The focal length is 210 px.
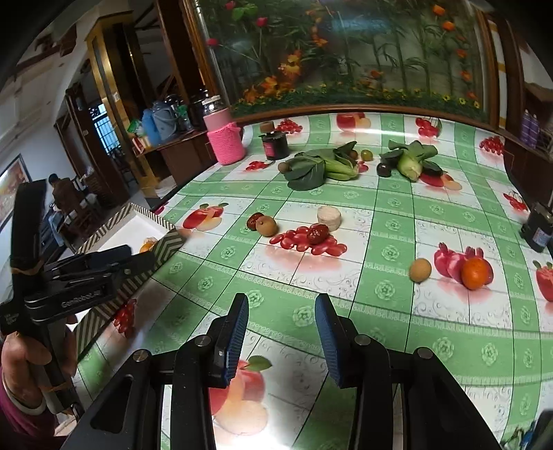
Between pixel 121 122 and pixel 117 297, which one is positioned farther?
pixel 121 122

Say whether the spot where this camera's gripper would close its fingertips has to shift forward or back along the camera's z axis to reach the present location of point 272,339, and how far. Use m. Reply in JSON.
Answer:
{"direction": "forward", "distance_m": 0.050}

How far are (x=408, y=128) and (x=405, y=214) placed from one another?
307 millimetres

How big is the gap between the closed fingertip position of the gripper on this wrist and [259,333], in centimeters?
7.4

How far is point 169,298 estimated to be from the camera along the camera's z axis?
0.780 ft

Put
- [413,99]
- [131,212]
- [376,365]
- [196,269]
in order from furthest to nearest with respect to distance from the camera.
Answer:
[413,99], [131,212], [196,269], [376,365]

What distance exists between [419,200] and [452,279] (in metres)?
0.14

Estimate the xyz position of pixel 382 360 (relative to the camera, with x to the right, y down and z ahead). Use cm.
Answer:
(3.7, 4.1, 6.2)

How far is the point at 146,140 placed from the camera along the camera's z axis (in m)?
1.48

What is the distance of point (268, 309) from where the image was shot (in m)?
0.20

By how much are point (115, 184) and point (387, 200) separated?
4003 millimetres

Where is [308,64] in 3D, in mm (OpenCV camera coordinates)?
(174, -1035, 876)

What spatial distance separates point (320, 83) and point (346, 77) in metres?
0.16

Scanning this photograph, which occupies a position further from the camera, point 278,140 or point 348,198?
point 278,140

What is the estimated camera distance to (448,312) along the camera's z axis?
0.15 m

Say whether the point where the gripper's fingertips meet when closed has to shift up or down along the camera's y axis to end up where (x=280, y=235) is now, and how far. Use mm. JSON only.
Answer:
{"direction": "up", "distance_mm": 50}

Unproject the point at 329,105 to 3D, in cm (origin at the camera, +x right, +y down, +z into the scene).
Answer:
(29.3, -80.8, 100.7)

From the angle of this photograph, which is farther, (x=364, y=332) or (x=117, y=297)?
(x=117, y=297)

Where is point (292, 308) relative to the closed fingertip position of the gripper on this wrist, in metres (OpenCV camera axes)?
(0.013, 0.023, 0.069)

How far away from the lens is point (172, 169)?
5.128 feet

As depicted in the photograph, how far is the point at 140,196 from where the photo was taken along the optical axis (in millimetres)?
2886

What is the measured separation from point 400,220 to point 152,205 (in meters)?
2.59

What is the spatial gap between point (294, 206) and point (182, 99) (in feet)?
5.32

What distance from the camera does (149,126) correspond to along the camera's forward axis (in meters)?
1.32

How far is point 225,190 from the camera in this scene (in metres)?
0.41

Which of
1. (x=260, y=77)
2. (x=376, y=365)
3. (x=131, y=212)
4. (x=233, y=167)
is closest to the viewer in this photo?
(x=376, y=365)

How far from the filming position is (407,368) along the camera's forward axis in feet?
0.20
